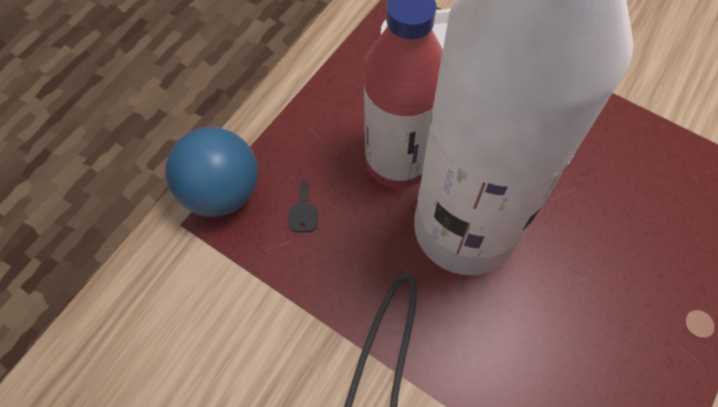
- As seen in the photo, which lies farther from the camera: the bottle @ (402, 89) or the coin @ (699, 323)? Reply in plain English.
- That would be the coin.
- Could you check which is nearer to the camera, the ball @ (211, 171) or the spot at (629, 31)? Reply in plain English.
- Going with the spot at (629, 31).
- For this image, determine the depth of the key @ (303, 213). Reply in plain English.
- Approximately 48.5 centimetres.
